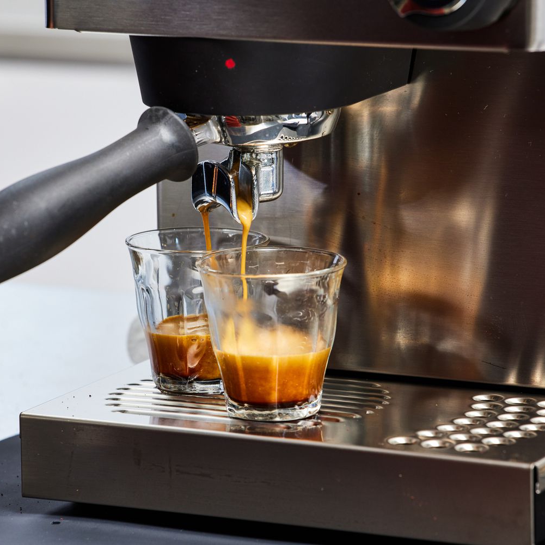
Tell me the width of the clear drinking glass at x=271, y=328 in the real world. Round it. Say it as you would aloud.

seven centimetres

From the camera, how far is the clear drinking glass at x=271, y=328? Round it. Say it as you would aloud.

seventy-three centimetres

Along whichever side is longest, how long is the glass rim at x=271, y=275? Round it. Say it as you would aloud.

seven centimetres

